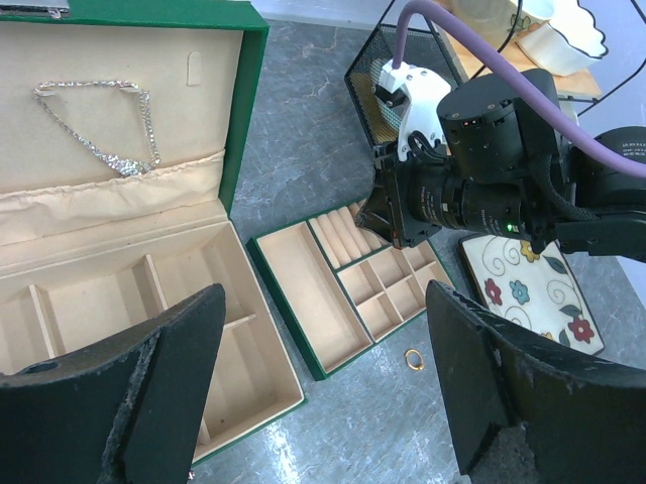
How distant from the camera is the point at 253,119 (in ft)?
1.560

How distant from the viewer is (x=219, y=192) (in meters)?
0.346

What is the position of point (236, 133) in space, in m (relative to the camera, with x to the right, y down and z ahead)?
(-0.068, -0.081, 0.293)

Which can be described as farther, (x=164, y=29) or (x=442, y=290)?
(x=164, y=29)

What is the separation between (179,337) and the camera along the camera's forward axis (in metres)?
0.105

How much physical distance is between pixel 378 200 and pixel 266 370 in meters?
0.194

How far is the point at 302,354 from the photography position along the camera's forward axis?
1.281 feet

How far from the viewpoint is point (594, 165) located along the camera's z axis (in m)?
0.250

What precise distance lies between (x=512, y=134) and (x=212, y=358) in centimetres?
21.5

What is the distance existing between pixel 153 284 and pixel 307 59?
0.391 m

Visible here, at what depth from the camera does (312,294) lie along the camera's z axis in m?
0.418

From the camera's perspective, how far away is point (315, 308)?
414 millimetres

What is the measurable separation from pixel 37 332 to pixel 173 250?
0.117m

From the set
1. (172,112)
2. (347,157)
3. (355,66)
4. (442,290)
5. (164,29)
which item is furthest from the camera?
(355,66)

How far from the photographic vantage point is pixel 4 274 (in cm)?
26.1

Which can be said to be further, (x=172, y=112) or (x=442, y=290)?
(x=172, y=112)

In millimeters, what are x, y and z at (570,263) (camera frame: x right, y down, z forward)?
(404, 34, 656)
